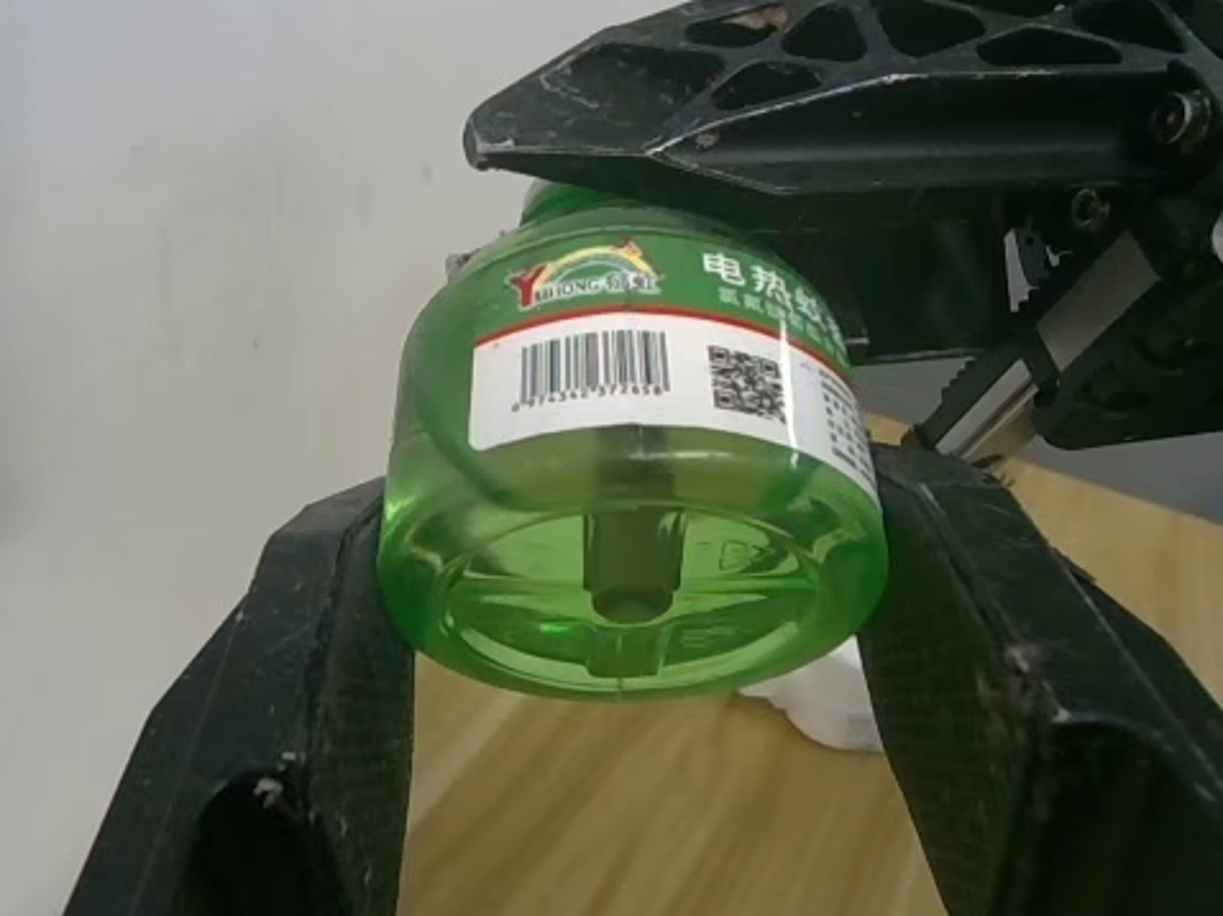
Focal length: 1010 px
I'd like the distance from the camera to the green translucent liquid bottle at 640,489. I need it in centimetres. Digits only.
7.5
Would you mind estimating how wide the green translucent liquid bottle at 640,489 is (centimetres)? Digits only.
4.0
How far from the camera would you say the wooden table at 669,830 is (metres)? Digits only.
0.336
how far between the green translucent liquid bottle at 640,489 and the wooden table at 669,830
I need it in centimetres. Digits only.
29.4
